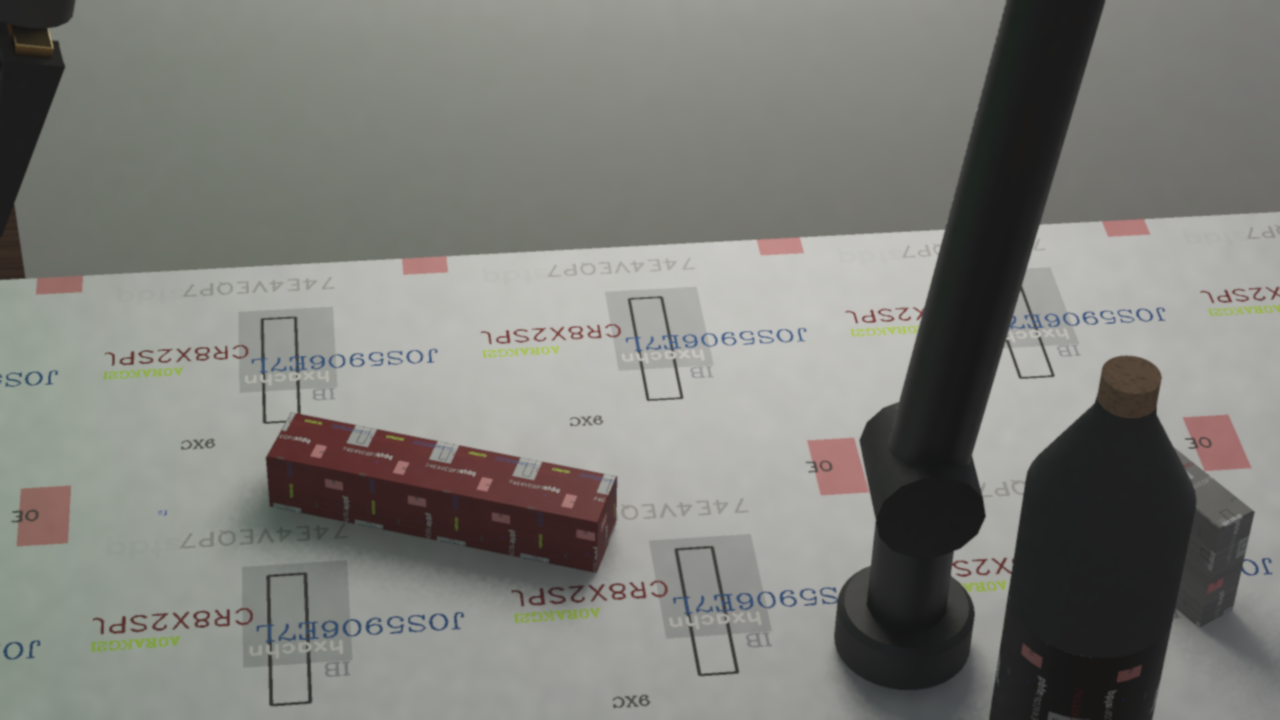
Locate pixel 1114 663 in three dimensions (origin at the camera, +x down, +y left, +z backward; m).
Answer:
(0.159, -0.248, -1.447)

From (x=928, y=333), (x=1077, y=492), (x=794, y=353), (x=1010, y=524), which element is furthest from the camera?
(x=794, y=353)

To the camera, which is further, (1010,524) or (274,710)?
(1010,524)

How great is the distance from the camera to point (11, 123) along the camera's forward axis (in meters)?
1.322

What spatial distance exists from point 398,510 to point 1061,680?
1.501 feet

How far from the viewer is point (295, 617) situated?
1.669 metres

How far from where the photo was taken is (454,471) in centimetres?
171.0

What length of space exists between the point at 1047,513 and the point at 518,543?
412 millimetres

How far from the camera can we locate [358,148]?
86.94 inches

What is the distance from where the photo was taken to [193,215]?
223.1 cm

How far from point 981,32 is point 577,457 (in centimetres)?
61.7

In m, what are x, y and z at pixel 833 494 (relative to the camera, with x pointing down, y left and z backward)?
(0.086, -0.123, -1.766)

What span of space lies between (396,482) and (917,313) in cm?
41.5

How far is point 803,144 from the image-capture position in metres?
2.258

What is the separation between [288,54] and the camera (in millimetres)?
2144

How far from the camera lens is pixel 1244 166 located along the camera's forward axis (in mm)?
2328

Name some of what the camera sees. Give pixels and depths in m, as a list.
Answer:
- box (442,491): 1.696 m
